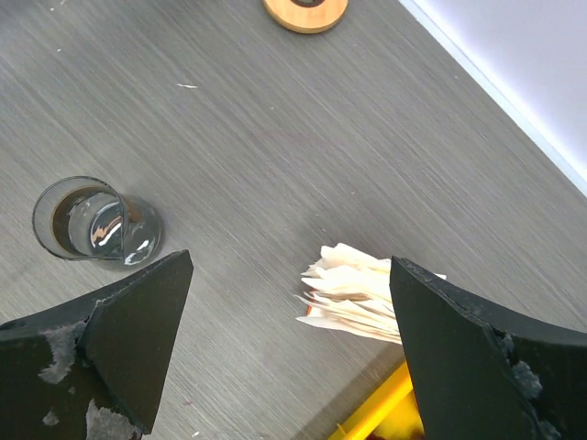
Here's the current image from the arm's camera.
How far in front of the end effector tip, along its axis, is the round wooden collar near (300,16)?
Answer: 42.9 cm from the fingertips.
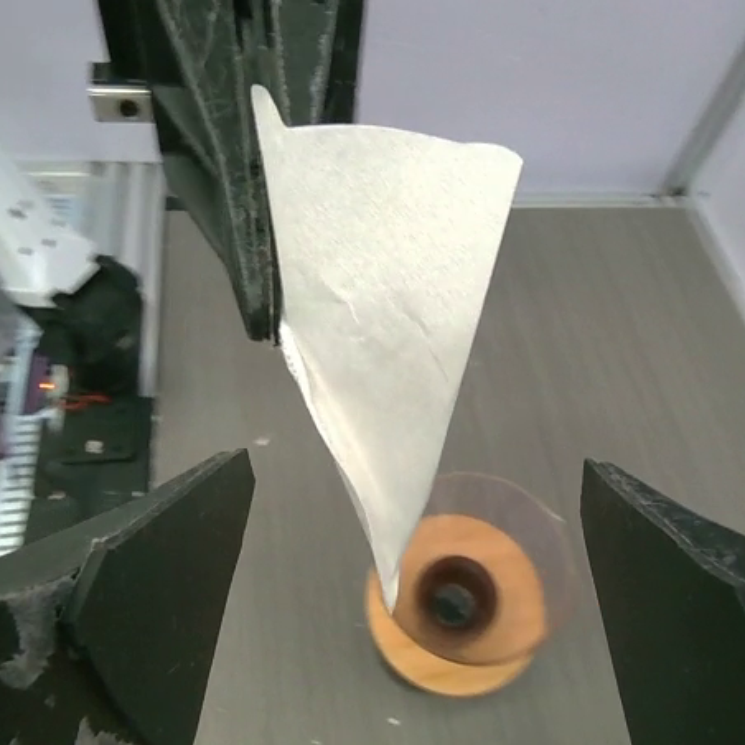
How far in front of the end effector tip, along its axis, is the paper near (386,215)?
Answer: 2.2 cm from the fingertips.
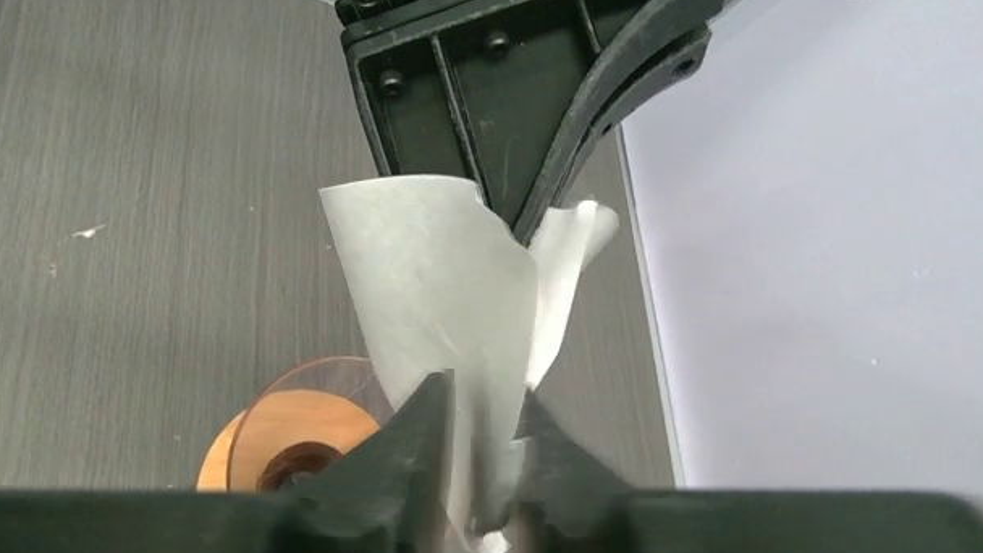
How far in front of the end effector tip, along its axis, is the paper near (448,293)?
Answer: 2.2 cm from the fingertips.
